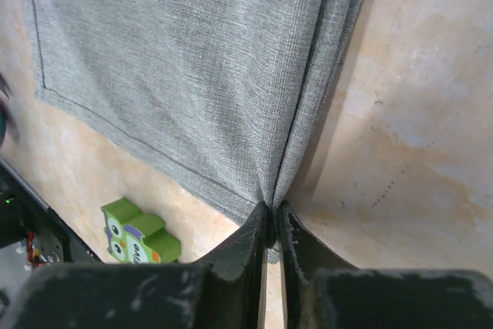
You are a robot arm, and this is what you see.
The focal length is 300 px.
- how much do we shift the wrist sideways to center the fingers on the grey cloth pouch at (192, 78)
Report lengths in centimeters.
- Close to 3.9 centimeters left.
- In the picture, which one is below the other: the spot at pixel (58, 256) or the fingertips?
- The spot at pixel (58, 256) appears below the fingertips in the picture.
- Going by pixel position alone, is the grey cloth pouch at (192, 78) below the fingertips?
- No.
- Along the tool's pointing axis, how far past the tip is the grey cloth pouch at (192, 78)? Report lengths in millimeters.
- About 43 millimeters, forward only.
